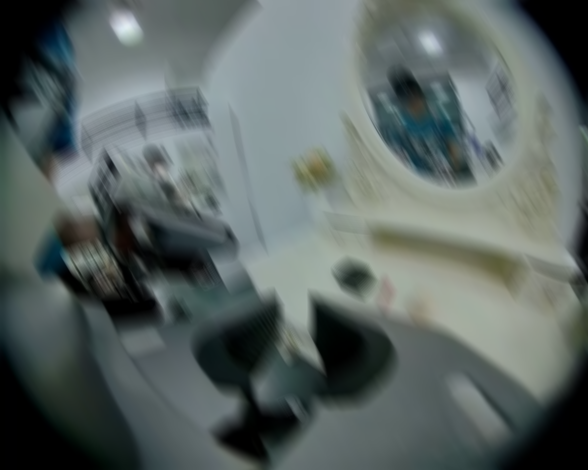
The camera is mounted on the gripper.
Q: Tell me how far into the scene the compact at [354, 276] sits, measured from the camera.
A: 26.8 cm
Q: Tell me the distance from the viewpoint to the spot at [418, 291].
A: 20.6 cm
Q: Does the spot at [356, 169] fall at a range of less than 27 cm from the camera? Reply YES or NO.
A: NO
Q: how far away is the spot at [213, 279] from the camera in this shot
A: 170.7 cm
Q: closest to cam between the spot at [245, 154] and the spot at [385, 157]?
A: the spot at [385, 157]
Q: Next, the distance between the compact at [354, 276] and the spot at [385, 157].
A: 35.3 cm
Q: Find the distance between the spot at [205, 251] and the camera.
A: 11.3 cm
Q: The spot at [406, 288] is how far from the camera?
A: 22.3 cm
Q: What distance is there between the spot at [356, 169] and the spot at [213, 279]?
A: 203.7 cm
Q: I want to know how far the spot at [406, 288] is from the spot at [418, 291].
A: 2.5 cm
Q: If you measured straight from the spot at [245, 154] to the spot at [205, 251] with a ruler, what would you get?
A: 138.5 cm
